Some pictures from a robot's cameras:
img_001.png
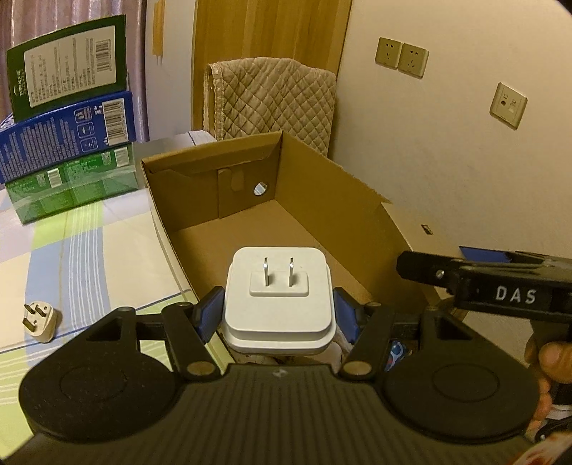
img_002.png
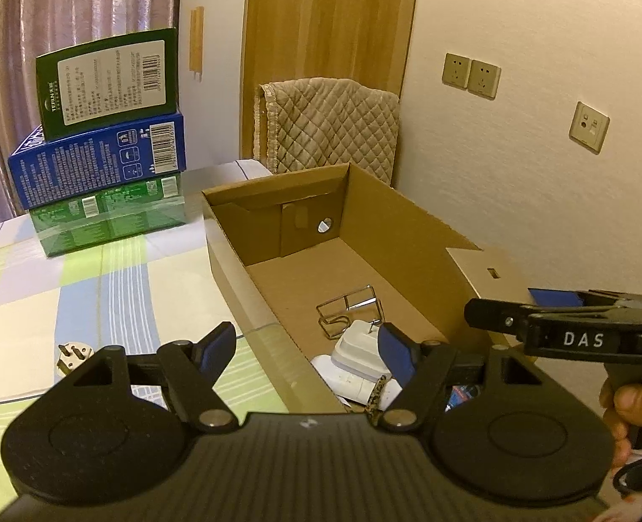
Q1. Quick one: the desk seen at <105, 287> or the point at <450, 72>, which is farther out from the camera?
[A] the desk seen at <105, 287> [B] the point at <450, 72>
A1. [B]

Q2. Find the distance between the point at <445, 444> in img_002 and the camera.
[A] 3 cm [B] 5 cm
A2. [B]

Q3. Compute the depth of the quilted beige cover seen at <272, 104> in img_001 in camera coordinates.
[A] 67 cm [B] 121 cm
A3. [A]

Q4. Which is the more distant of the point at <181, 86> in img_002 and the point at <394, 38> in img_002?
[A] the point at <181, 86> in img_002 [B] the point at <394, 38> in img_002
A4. [A]

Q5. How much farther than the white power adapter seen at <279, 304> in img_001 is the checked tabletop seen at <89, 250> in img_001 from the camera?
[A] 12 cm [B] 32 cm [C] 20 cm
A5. [C]

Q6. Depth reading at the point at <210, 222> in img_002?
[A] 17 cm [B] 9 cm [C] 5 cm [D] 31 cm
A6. [D]

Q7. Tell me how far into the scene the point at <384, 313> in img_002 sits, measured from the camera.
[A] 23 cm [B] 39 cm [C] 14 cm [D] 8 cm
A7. [B]

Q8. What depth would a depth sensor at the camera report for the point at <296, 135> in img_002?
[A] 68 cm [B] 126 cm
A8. [A]

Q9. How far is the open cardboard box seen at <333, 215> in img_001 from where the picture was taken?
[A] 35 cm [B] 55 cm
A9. [A]

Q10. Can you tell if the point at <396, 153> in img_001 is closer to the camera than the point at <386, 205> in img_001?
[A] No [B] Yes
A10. [A]

